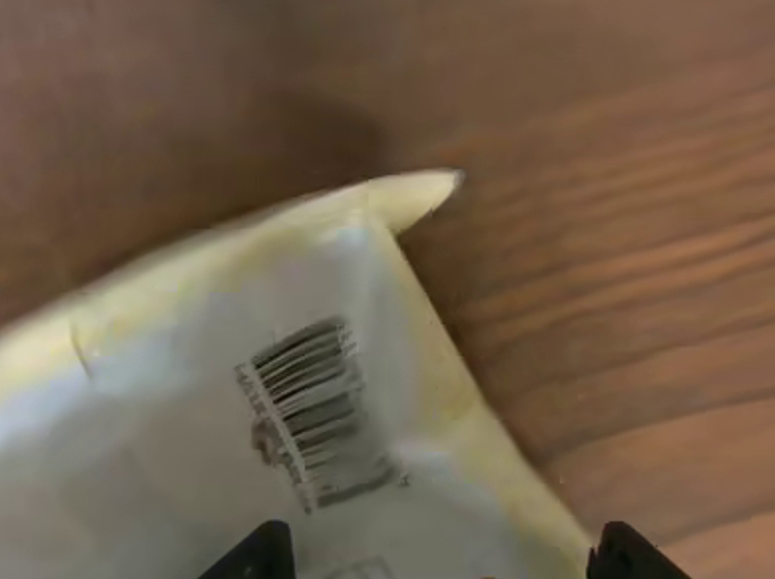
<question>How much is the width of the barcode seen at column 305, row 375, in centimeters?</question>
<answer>The barcode seen at column 305, row 375: about 2.0 cm.</answer>
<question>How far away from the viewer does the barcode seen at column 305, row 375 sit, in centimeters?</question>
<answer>I'd say 12.6 cm.</answer>
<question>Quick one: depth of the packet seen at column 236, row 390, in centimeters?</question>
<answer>12.6 cm or so.</answer>
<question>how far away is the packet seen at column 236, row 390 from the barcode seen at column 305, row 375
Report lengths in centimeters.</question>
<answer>I'd say 1.4 cm.</answer>
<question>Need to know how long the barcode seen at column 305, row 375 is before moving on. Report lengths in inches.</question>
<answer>It comes to about 1.3 in.</answer>
